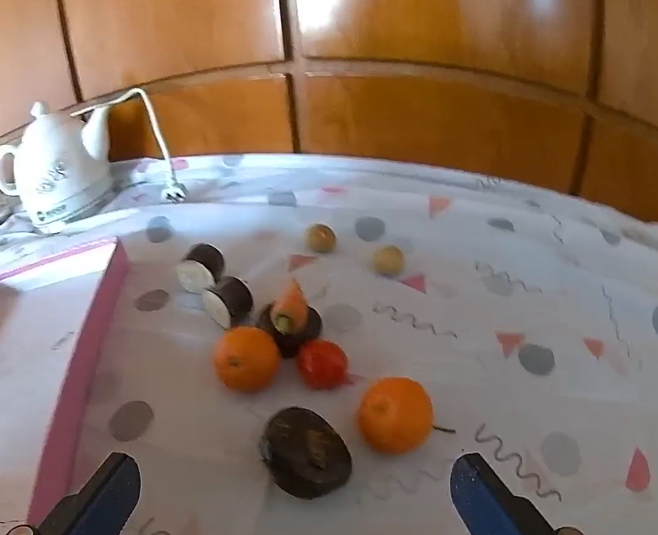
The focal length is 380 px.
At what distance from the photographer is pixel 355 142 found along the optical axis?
0.490 m

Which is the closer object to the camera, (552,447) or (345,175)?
(552,447)

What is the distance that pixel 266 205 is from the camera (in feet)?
1.285

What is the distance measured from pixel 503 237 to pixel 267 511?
326 mm

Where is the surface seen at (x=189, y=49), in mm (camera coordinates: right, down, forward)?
(-182, -318, 446)

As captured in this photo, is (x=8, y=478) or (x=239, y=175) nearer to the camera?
(x=8, y=478)

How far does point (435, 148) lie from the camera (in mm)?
469

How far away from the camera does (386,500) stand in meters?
0.163

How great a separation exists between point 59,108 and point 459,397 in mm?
747

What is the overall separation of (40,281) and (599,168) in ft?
2.285

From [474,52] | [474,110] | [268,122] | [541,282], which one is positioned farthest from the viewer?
[268,122]

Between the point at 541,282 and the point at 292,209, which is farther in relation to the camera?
the point at 292,209

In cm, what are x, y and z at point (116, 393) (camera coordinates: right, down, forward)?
(-14.2, 7.9, 21.3)

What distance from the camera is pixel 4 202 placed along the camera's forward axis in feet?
1.798

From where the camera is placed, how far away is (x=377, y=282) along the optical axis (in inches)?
12.54

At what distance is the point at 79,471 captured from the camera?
16.2 centimetres

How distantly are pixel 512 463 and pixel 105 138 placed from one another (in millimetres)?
597

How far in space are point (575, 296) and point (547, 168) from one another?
22.2 cm

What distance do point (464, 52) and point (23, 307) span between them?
56.7cm

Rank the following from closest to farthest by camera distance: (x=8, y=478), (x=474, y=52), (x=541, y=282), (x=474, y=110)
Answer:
(x=8, y=478), (x=541, y=282), (x=474, y=52), (x=474, y=110)

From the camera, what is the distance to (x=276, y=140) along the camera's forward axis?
0.510 metres

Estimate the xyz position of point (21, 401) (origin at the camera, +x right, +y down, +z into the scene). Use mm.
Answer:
(-226, 87, 198)

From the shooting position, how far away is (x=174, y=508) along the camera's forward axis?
0.152 m
